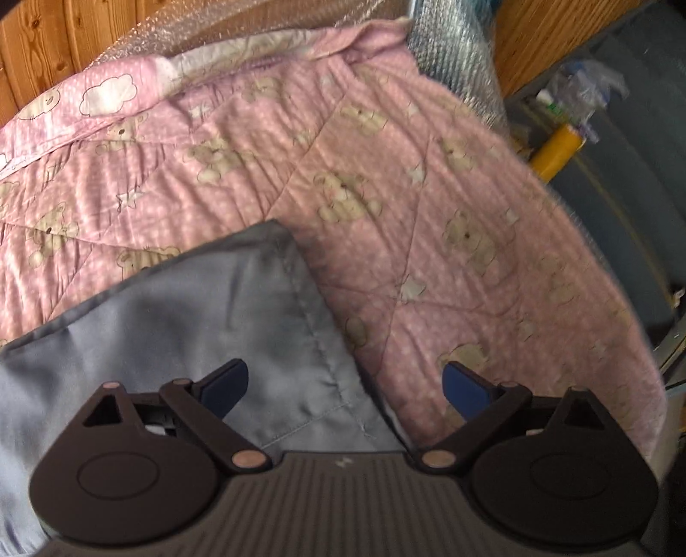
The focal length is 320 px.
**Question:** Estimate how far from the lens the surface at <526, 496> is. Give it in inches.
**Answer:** I'd estimate 1.7 inches.

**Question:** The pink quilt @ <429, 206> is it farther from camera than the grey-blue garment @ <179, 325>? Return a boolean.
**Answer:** True

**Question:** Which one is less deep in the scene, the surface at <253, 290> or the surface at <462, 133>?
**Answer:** I'd say the surface at <253, 290>.

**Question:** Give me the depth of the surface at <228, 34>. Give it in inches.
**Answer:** The surface at <228, 34> sits about 10.6 inches away.

